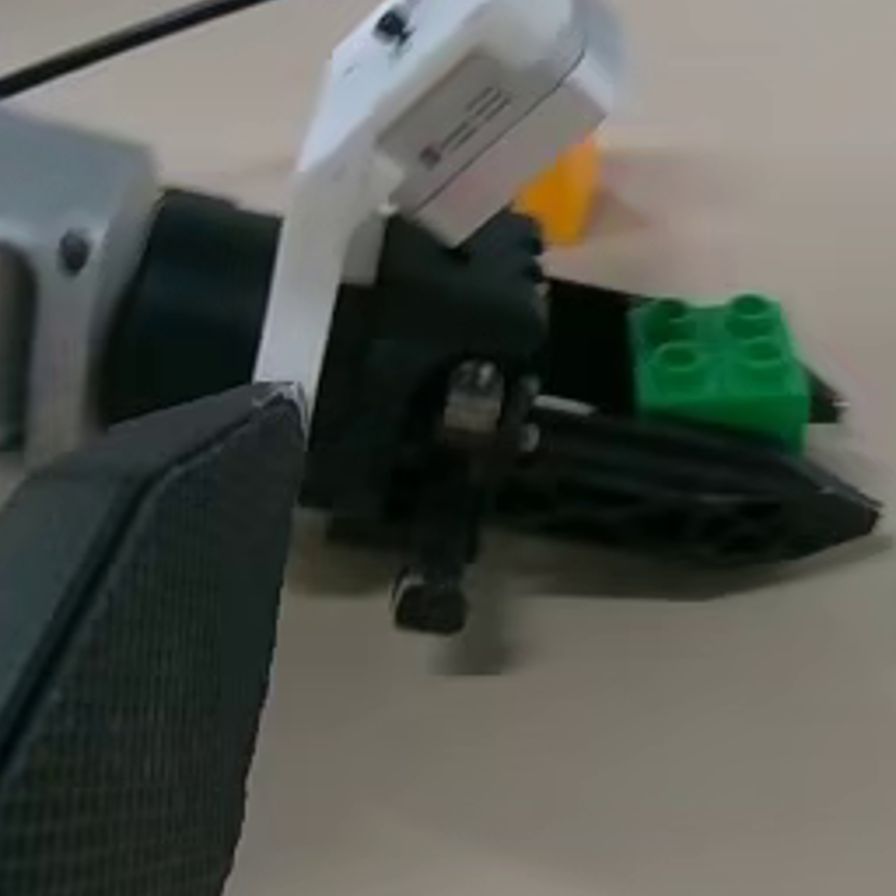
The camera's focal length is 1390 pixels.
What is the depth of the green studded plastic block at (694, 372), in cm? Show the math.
Actual span ~ 3.2 cm
Edge pixels: (635, 372), (803, 372)
Span in the image = 803 - 635 = 168 px
Distance from the camera = focal length * actual span / span in the image = 1390 * 3.2 / 168 = 26.5 cm
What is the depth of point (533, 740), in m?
0.229
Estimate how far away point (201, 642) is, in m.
0.079
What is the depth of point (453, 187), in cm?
21.4
